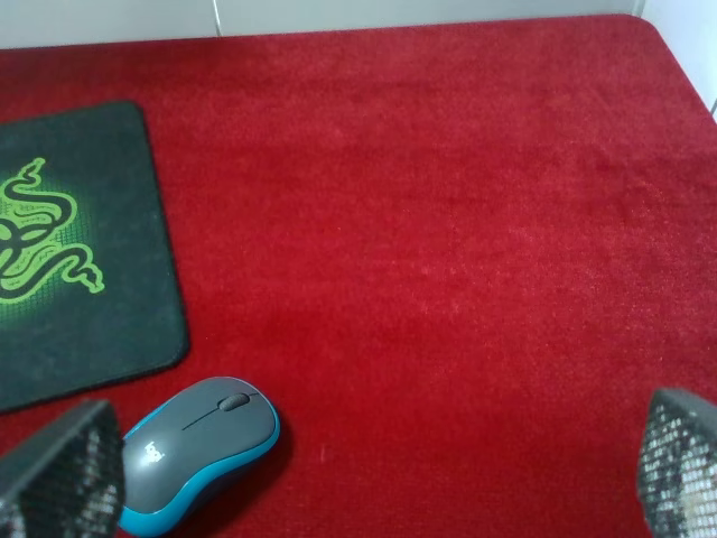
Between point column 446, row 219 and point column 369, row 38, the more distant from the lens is point column 369, row 38.
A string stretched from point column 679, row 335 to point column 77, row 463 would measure 15.7 inches.
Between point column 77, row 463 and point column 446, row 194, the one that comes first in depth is point column 77, row 463.
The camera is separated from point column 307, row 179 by 20.4 inches.
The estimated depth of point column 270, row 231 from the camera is 19.1 inches.
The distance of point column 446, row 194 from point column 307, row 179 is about 4.2 inches.
